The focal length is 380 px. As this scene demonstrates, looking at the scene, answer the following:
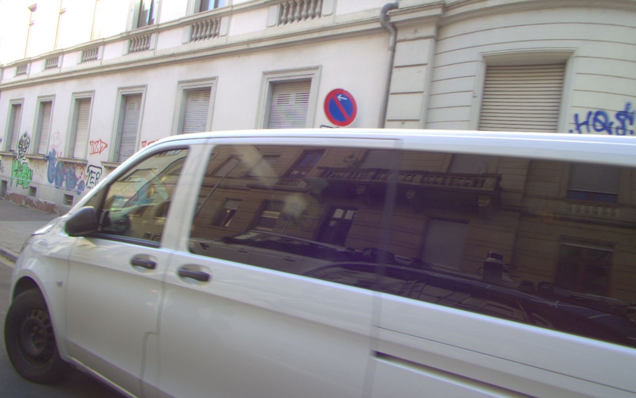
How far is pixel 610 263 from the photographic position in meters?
1.04

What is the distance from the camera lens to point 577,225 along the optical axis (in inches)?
43.4

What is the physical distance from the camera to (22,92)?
48.9ft

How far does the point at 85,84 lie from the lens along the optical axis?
39.4 ft

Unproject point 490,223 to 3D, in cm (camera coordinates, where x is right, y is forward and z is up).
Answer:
(57, 122, -8)

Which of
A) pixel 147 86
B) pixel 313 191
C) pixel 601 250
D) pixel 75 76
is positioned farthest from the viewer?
pixel 75 76

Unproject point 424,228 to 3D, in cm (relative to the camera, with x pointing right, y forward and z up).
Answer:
(36, 127, -10)

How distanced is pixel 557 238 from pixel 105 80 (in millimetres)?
12704

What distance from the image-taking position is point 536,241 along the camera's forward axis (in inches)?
44.4

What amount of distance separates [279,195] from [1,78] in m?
20.4

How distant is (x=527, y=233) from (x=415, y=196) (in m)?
0.39

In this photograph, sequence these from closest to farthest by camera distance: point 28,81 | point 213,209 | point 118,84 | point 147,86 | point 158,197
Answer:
point 213,209
point 158,197
point 147,86
point 118,84
point 28,81

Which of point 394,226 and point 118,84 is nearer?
point 394,226

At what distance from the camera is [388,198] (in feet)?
4.34

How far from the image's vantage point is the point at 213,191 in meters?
2.14

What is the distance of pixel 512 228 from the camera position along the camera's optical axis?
3.84 ft

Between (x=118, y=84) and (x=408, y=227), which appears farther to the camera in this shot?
(x=118, y=84)

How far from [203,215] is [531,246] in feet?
5.08

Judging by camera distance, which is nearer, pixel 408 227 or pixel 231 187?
pixel 408 227

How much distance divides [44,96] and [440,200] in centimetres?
1610

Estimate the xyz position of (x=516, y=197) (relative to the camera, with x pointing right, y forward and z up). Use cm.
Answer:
(66, 123, 1)

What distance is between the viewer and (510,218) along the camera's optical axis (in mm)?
1159

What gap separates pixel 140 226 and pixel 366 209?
2.13m
